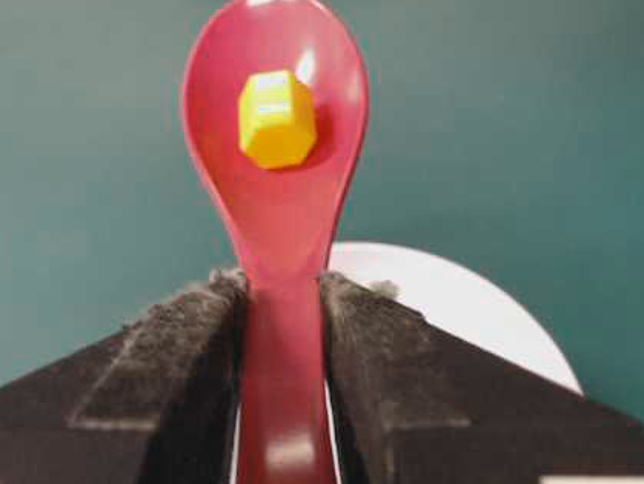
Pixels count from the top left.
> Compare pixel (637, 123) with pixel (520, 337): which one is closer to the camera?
pixel (520, 337)
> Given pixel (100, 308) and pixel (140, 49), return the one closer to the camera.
pixel (100, 308)
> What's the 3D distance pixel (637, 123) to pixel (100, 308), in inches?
9.8
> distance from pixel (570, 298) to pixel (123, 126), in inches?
8.7
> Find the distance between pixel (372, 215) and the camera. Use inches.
17.1
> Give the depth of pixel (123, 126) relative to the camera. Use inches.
18.6
